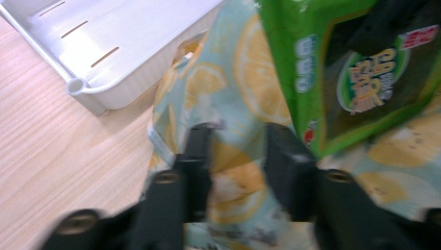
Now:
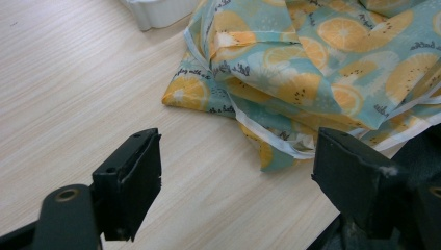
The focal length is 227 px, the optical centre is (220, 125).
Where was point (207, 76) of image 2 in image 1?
hidden
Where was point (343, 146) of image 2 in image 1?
on the gripper
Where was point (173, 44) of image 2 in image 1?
[135, 132]
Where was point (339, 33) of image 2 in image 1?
hidden
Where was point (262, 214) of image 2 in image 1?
out of view
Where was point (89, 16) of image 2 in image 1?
[28, 93]
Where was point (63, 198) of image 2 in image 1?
on the gripper
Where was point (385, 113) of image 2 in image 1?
out of view
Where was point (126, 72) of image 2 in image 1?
[78, 181]
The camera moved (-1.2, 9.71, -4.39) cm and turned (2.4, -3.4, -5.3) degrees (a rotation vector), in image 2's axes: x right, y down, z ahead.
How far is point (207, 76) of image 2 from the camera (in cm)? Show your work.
Match in image 1: hidden, so can't triangulate
Estimated depth ≈ 21.0 cm
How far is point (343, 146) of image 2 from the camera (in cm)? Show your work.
Match in image 1: it moves with the camera, so can't triangulate
Estimated depth ≈ 7.9 cm
